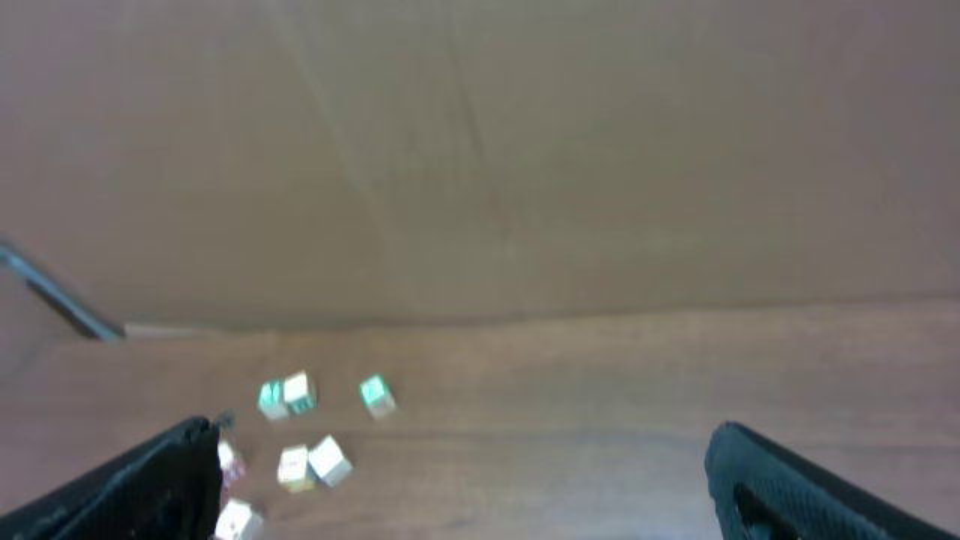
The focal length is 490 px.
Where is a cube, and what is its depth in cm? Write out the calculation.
Location: (332, 467)
Edge pixels: (316, 446), (341, 479)
Apparent size = sqrt((341 - 316)**2 + (479 - 446)**2) = 41 px
Real size ~ 4.5 cm
Distance = focal length * real size / apparent size = 490 * 4.5 / 41 = 53.8 cm
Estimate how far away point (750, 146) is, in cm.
42.7
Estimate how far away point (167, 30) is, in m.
0.446
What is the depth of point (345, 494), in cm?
51.3
